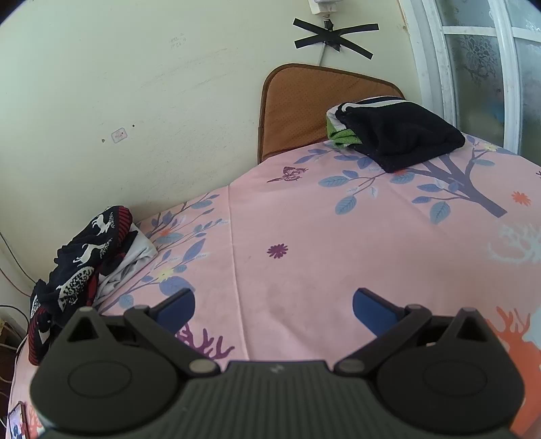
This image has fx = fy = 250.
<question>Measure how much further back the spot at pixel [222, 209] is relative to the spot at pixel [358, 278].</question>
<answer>The spot at pixel [222, 209] is 20.9 cm farther back.</answer>
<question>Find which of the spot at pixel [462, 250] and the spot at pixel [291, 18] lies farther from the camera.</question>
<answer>It's the spot at pixel [291, 18].</answer>
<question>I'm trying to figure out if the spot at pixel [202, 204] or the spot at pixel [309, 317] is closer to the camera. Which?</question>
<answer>The nearer one is the spot at pixel [309, 317].</answer>
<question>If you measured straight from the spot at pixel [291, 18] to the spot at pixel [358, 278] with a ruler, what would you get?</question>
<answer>Best guess: 51.2 cm.</answer>
